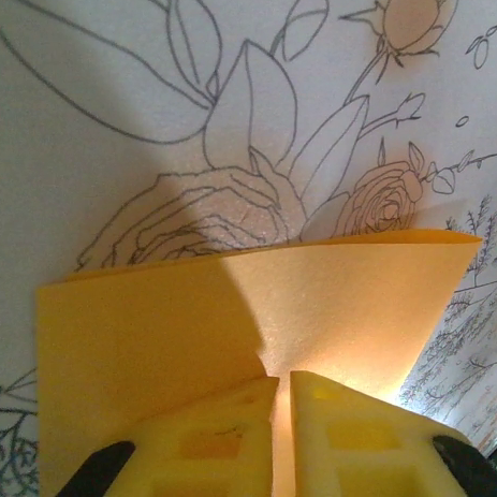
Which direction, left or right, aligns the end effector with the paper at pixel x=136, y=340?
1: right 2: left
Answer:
2
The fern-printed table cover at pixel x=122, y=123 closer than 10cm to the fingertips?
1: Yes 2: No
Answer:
1
